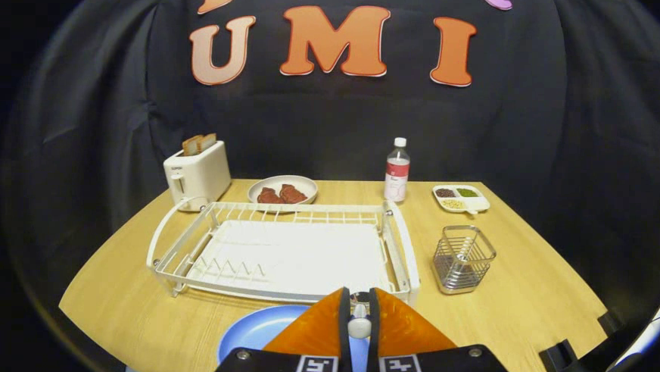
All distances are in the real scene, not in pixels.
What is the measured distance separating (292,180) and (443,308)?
1.883ft

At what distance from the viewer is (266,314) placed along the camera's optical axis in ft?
0.905

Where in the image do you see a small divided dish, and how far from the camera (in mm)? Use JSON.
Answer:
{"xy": [461, 198], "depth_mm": 620}

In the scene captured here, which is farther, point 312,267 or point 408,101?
point 408,101

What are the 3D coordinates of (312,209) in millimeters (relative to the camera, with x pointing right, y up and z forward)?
(-37, -55, 502)

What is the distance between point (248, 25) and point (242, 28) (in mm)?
24

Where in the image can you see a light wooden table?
(169, 330)

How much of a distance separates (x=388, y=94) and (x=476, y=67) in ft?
1.132

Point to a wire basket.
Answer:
(463, 258)

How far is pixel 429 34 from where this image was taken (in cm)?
61.9

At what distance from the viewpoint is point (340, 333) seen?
88mm

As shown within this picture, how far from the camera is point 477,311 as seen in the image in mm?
273

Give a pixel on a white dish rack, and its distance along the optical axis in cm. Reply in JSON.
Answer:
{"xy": [282, 251], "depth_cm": 45.5}

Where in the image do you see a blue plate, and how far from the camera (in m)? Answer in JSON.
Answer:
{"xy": [256, 332], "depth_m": 0.258}

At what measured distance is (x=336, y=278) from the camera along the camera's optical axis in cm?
37.9

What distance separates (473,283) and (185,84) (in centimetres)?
108.7

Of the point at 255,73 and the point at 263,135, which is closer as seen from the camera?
the point at 255,73

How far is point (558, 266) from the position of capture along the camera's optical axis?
31.8cm

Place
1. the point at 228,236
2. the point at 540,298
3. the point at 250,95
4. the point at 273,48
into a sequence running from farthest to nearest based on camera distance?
the point at 250,95 > the point at 273,48 > the point at 228,236 > the point at 540,298

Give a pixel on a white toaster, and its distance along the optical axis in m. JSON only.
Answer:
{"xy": [197, 173], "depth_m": 0.543}

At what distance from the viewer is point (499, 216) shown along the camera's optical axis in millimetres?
554

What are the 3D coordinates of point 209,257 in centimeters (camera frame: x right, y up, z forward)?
(-23.7, -15.6, 42.1)

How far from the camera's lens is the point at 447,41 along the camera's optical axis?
62.1 cm
